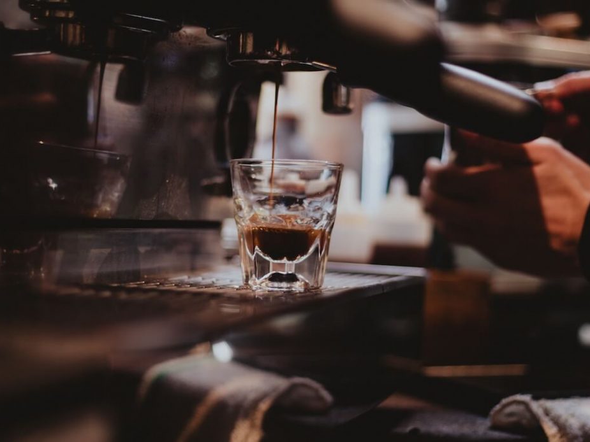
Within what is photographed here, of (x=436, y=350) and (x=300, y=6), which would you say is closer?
(x=300, y=6)

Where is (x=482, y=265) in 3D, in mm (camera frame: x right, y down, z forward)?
(348, 83, 1293)

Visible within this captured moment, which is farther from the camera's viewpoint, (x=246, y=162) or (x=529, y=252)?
(x=529, y=252)

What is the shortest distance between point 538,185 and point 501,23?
711mm

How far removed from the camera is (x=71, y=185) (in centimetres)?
56

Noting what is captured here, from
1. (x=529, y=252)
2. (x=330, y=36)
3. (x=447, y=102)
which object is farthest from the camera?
(x=529, y=252)

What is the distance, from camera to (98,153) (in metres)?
0.57

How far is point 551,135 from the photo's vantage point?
943 millimetres

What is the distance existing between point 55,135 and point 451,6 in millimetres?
1078

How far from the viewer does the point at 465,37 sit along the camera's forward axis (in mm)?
1339

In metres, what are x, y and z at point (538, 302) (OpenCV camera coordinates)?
(0.47, 0.16, 1.36)

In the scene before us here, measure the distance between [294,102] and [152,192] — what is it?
6.65ft

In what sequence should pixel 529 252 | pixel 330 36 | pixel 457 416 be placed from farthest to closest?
pixel 529 252
pixel 457 416
pixel 330 36

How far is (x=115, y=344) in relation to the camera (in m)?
0.29

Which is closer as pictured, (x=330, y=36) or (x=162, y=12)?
(x=330, y=36)

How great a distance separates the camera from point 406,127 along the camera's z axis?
2.00m

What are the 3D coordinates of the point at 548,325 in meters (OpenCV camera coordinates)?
(0.52, 0.21, 1.42)

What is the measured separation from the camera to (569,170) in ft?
2.83

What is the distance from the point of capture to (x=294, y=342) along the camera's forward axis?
835mm

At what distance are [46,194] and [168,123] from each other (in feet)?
0.50

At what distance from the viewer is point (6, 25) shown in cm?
53

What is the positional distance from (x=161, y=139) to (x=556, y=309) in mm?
1054

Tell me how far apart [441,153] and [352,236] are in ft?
2.24
